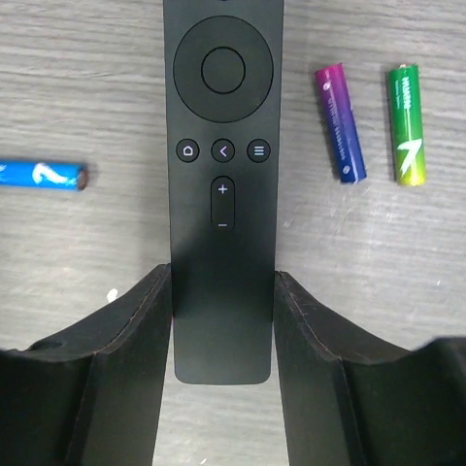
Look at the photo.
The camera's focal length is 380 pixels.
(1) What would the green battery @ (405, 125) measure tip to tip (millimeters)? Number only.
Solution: 43
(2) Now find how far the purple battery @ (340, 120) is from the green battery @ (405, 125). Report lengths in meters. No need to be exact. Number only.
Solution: 0.02
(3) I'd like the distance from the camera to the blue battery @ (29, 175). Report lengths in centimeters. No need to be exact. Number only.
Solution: 14
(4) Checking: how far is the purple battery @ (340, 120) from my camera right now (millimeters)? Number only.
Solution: 137
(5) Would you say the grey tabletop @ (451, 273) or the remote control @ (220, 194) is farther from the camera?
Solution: grey tabletop
